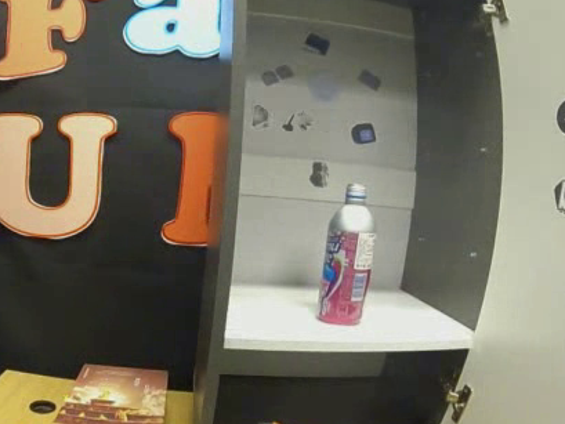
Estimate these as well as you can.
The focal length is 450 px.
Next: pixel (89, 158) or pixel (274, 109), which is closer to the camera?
pixel (274, 109)
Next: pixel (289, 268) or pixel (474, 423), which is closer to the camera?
pixel (474, 423)
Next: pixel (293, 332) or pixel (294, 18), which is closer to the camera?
pixel (293, 332)
